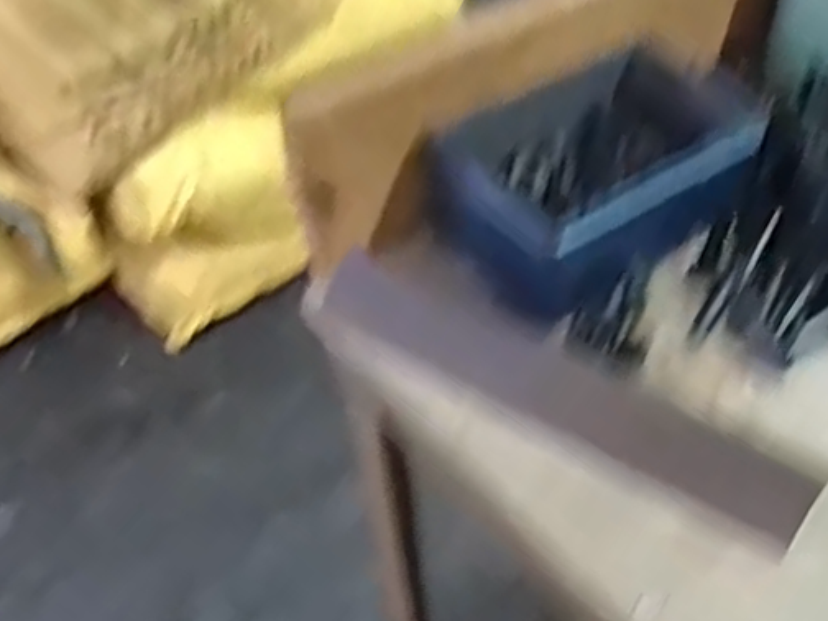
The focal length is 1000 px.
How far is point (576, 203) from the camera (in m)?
0.47
